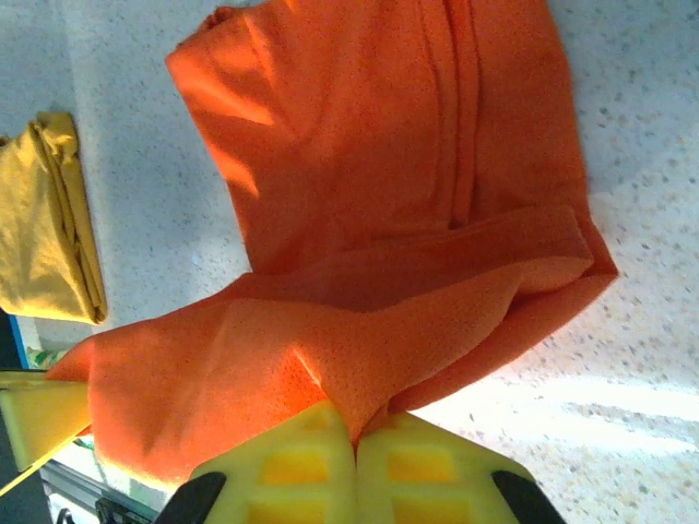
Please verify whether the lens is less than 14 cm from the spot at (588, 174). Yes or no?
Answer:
no
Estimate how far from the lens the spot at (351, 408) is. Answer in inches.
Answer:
3.1
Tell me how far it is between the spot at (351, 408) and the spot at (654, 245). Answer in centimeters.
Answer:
16.6
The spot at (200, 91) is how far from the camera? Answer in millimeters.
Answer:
274
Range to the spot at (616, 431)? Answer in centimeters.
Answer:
20.0
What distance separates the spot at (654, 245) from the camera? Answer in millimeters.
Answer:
178
